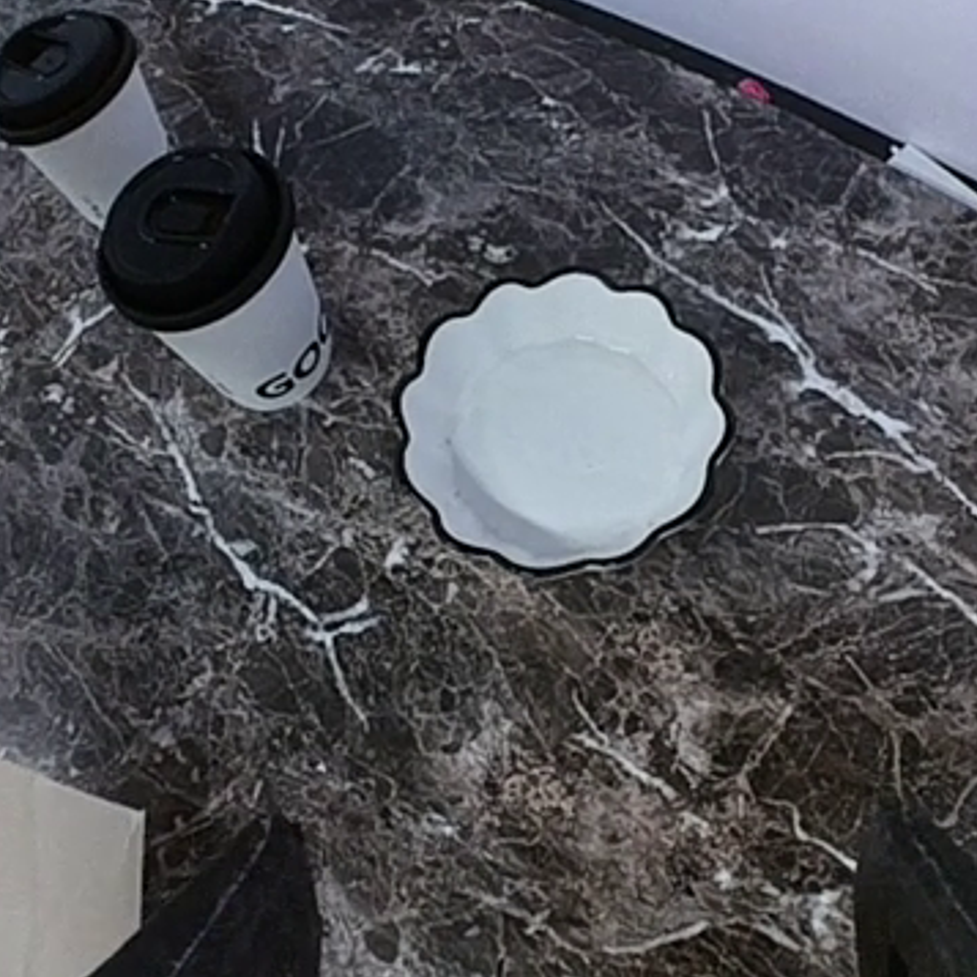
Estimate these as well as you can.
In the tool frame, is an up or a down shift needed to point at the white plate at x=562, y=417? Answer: down
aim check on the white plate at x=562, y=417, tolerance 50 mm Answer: no
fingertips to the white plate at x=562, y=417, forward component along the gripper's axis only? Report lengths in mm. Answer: 314 mm
